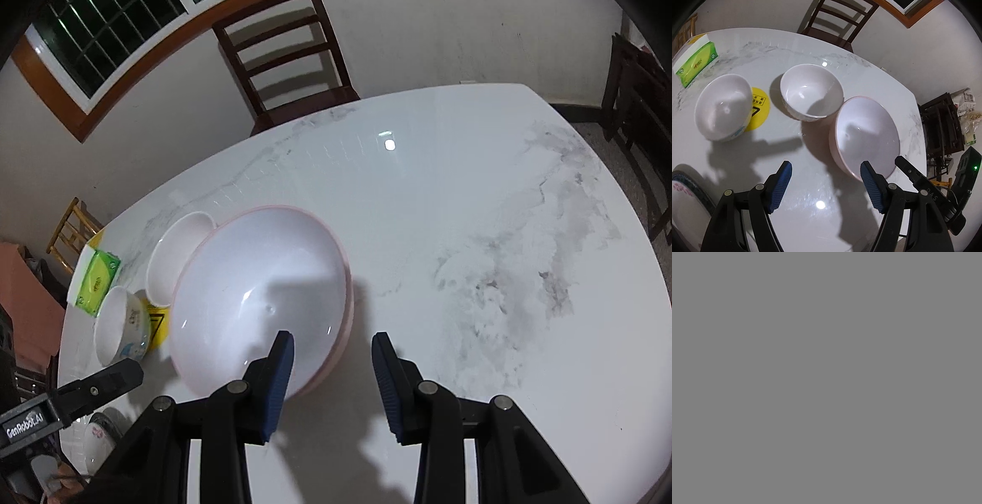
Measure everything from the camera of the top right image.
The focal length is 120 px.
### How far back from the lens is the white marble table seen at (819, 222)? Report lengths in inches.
7.3 inches

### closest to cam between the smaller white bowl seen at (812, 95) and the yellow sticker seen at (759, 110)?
the yellow sticker

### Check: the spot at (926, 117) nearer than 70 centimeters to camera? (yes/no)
no

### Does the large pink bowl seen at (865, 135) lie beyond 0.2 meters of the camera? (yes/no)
yes

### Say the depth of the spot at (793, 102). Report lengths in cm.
23.6 centimeters

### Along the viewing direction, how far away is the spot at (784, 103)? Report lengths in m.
0.179 meters

